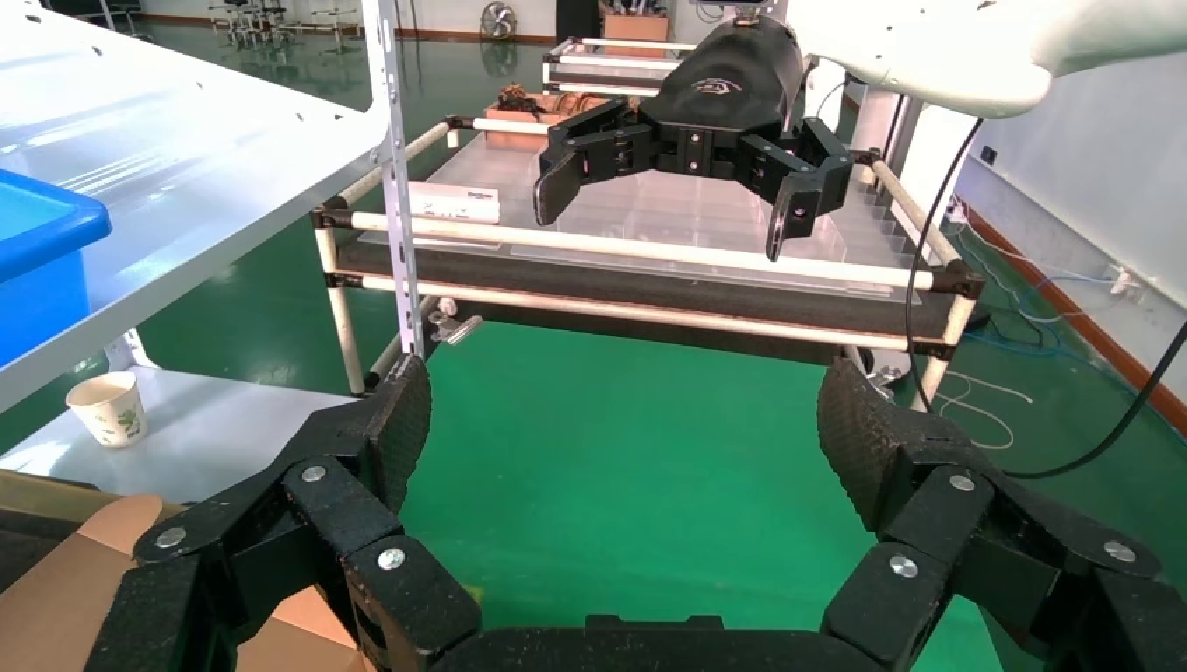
Lengthwise, the paper cup at (105,405) comes in at around 9.4 centimeters.
The distance from the camera to the paper cup at (105,405) is 75.5 centimeters.
